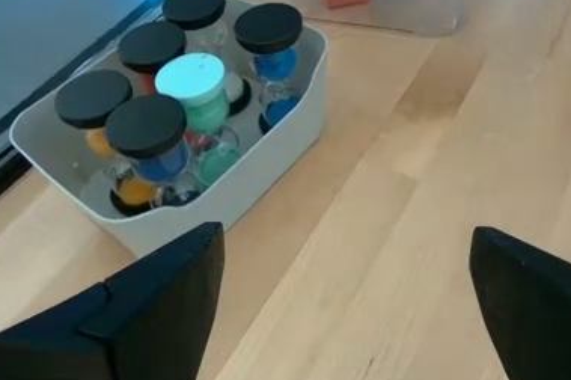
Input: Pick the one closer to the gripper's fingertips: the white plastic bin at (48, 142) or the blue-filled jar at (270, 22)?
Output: The blue-filled jar.
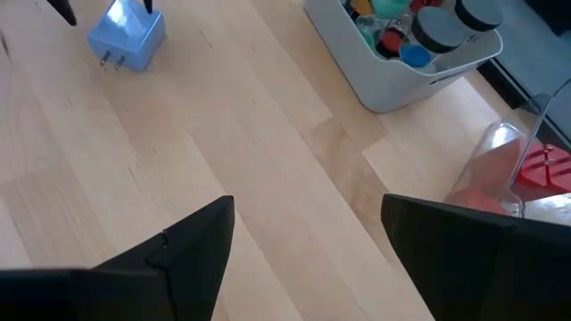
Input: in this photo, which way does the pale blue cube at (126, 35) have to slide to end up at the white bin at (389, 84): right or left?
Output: Right.
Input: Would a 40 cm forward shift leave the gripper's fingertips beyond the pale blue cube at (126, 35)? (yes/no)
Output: Yes.
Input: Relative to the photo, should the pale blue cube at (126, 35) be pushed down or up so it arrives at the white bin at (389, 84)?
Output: Down.
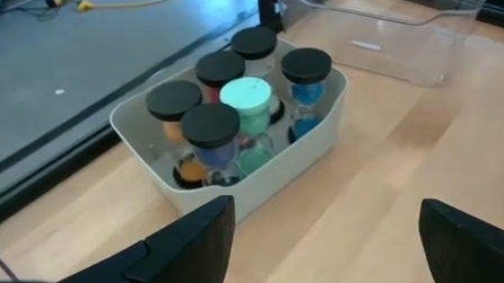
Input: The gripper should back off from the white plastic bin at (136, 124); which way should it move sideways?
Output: Right.
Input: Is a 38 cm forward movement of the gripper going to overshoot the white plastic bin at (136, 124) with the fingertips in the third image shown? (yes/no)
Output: Yes.
